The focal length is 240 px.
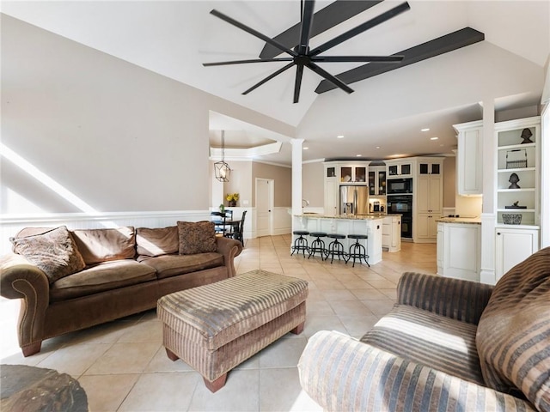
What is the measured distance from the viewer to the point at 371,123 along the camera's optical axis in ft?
15.2

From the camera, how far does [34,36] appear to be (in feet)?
8.62

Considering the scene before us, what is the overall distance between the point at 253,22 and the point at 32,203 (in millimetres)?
3578

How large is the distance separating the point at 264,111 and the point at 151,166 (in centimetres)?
263

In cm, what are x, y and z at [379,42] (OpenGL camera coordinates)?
(164, 258, -375)

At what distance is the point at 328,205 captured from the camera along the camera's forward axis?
825cm

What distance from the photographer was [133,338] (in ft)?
7.07

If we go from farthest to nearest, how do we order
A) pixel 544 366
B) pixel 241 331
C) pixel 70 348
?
1. pixel 70 348
2. pixel 241 331
3. pixel 544 366

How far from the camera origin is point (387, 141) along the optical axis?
5.84 metres

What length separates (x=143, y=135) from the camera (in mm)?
3457

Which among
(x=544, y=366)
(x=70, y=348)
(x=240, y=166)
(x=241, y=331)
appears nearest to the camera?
(x=544, y=366)

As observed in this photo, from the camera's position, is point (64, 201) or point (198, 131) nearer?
point (64, 201)

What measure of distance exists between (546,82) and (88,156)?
18.4 ft

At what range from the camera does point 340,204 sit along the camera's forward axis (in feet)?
26.4

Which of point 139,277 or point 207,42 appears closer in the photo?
point 139,277

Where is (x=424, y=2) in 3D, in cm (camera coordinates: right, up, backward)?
(189, 258, -301)

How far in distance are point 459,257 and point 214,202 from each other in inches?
256

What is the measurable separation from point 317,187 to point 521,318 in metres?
7.99

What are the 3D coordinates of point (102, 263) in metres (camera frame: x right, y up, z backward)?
(-1.90, -0.64, -2.62)

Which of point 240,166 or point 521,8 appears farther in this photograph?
point 240,166

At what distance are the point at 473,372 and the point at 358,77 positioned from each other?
4.65 m

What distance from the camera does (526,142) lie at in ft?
11.2

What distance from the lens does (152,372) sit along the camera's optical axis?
172cm
